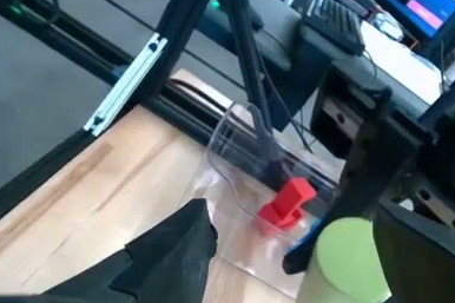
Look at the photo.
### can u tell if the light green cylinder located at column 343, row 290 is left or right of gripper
Right.

